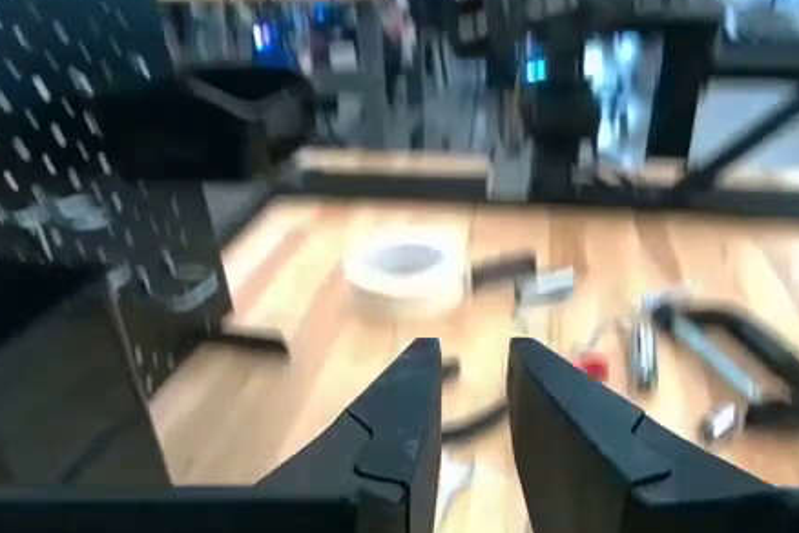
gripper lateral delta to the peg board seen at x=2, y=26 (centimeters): left by 22
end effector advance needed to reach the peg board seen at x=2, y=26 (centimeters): 20
